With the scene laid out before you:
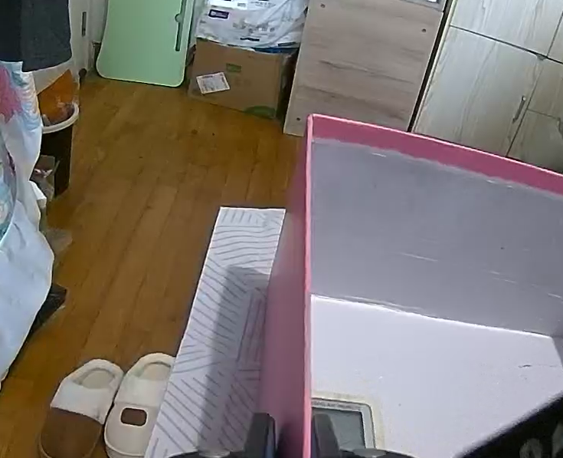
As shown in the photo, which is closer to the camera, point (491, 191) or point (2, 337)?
point (491, 191)

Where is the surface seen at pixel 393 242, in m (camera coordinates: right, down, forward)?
(0.060, 0.007, 0.303)

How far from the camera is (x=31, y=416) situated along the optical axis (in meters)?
0.979

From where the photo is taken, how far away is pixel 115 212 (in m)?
1.564

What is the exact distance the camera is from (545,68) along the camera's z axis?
181.2 cm

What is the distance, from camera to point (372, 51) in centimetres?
190.5

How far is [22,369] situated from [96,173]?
787mm

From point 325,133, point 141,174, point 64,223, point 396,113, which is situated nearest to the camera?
point 325,133

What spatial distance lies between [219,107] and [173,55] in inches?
12.15

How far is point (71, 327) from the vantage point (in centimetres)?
118.4

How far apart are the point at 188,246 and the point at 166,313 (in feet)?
0.839

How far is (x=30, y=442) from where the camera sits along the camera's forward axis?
0.934m

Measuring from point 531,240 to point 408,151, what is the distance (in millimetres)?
91

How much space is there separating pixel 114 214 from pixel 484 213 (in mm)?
1388

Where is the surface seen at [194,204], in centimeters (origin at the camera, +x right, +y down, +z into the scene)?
(-25.1, -7.4, 165.8)

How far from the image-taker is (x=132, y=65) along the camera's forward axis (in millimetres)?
2292

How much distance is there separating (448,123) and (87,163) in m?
1.260

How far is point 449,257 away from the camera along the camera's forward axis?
30.6 cm

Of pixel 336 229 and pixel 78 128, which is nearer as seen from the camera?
pixel 336 229

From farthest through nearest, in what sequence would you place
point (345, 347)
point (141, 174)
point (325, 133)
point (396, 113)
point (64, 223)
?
point (396, 113), point (141, 174), point (64, 223), point (345, 347), point (325, 133)

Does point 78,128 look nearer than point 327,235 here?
No

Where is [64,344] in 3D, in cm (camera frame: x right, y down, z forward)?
(-46.4, 23.9, 114.2)

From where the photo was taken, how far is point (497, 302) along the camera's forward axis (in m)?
0.322
